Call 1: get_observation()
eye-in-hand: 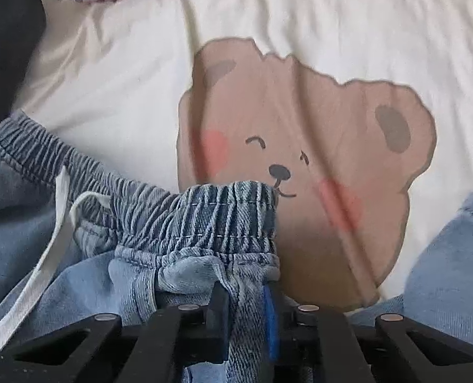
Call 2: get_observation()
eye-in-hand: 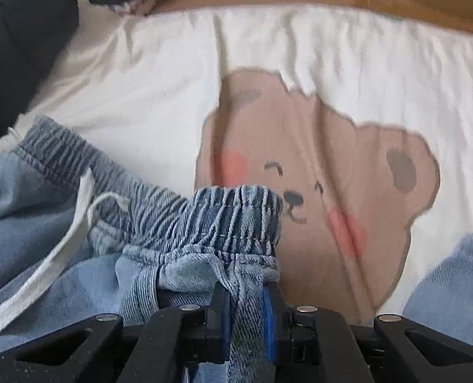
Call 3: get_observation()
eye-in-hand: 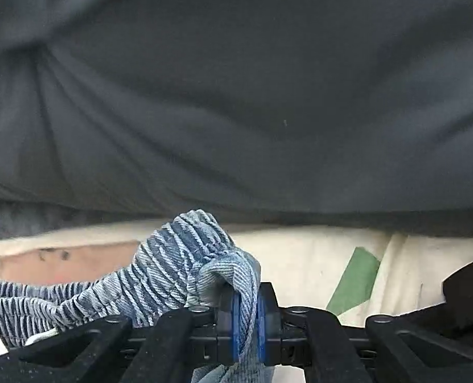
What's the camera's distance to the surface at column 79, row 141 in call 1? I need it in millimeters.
351 millimeters
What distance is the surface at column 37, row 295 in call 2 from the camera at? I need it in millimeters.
200 millimeters
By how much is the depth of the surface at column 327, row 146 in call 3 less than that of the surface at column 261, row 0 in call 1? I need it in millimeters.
99 millimeters
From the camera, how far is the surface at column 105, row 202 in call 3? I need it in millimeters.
335 millimeters
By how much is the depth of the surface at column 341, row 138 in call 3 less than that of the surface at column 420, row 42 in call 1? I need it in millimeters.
44 millimeters
